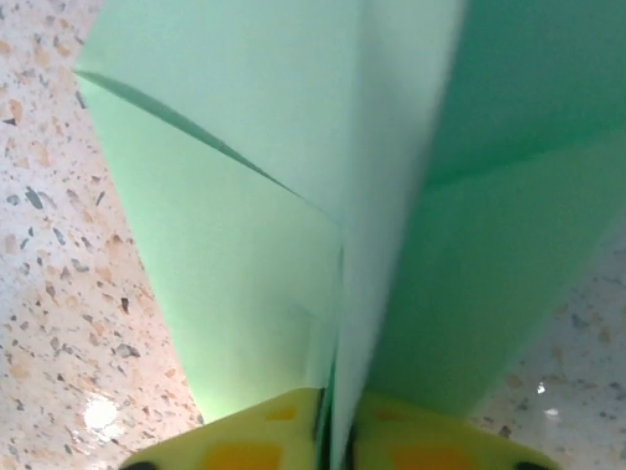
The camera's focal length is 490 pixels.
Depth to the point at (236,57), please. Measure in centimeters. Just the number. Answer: 8.0
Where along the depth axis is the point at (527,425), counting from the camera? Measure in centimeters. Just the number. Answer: 8.4
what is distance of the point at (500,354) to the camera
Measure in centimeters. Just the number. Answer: 8.2
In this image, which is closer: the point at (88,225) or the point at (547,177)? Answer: point at (547,177)
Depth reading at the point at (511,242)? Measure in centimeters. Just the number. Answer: 7.5
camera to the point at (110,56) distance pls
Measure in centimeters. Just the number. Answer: 8.7
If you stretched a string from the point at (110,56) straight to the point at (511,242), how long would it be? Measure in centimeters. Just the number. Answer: 7.6
